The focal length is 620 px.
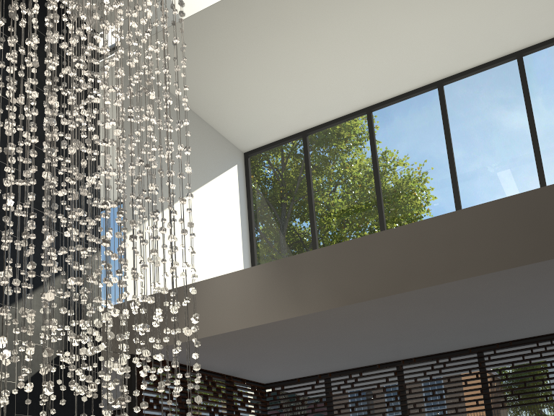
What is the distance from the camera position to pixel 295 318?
4.78 meters

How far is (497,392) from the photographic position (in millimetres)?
5877

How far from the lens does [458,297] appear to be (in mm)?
4576

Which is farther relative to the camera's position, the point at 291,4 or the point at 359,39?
the point at 359,39

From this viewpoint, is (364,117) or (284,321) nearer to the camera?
(284,321)

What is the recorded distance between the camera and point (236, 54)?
22.9 feet

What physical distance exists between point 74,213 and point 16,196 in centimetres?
176

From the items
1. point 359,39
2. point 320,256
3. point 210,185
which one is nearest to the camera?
point 320,256

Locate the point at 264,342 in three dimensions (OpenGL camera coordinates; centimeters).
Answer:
(-11, -117, -539)

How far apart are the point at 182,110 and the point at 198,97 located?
23cm

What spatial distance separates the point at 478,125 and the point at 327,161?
1.82m

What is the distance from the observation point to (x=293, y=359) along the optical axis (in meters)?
6.08

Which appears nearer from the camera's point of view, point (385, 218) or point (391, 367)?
point (391, 367)

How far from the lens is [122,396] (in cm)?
333

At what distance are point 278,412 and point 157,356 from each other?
3.75m

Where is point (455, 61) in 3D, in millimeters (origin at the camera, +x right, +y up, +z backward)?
(1954, 1556, -7295)

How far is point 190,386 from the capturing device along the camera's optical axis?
11.0 ft

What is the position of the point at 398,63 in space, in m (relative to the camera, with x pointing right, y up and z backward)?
(1.33, 1.52, -7.27)

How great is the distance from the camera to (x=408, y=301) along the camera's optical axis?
15.0ft

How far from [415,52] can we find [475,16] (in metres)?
0.68

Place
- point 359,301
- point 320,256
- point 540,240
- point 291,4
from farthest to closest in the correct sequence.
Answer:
point 291,4 → point 320,256 → point 359,301 → point 540,240

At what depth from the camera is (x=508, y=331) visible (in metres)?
5.64

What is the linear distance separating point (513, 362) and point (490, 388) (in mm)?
334
